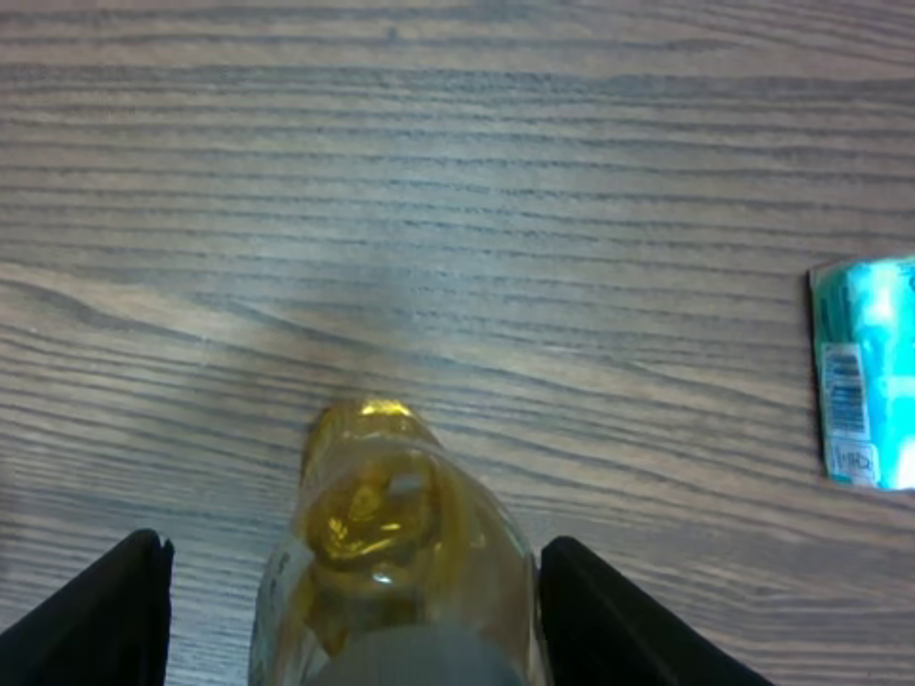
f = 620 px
[request] Camera view: the barcode near (841,355) left or right of the gripper?
[reply] Right.
[request] What horizontal-and-vertical displacement aligns the gripper with the teal packet near (900,305)?
[reply] Right by 7 in, then up by 0 in.
[request] Determine the axial distance between the fingertips and the barcode near (841,355).
[reply] 5 in.
[request] Forward distance along the approach axis, fingertips to the teal packet near (900,305)?
[reply] 4 in.
